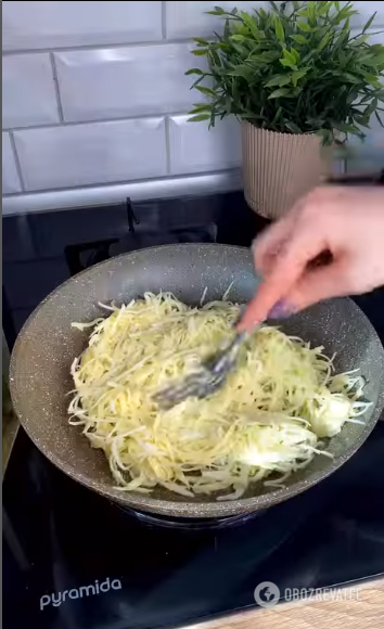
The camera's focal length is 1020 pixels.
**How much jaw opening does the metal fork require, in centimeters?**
About 2.2 centimetres.

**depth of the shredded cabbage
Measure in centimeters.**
About 81.1 centimetres.

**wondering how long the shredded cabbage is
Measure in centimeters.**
About 23.2 centimetres.

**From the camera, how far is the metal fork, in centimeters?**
About 81.8 centimetres.

